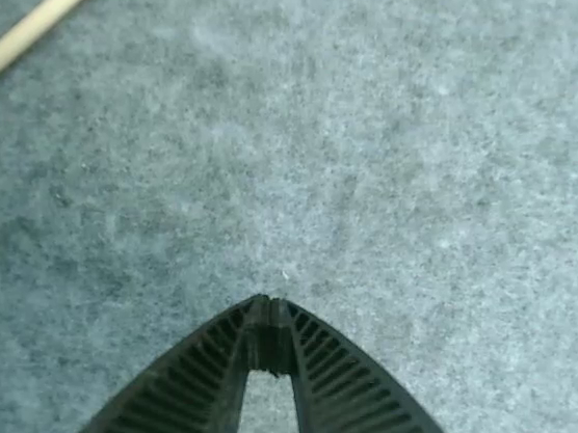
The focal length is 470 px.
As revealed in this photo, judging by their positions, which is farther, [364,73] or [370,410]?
[364,73]

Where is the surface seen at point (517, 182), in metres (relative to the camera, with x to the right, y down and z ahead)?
(0.072, -0.011, 0.147)

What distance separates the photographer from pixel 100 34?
13.9 centimetres

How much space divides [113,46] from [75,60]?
0.012 meters

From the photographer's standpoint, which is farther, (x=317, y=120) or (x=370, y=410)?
(x=317, y=120)

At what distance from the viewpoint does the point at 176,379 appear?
91 mm

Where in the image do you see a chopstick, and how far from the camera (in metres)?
(24, 33), 0.134 metres

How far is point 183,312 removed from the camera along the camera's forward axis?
0.133 m

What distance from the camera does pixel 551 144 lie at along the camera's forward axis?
149mm

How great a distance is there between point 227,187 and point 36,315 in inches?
2.45

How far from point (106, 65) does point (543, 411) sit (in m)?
0.166

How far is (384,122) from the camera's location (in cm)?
14.4

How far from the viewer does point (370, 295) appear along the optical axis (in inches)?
5.46

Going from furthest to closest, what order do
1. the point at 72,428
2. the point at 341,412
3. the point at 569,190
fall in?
the point at 569,190, the point at 72,428, the point at 341,412

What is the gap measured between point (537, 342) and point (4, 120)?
0.556 ft

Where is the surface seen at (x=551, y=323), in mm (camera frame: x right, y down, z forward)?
(82, 33, 144)

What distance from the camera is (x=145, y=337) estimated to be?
13.1 cm

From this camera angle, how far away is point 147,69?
5.48 inches
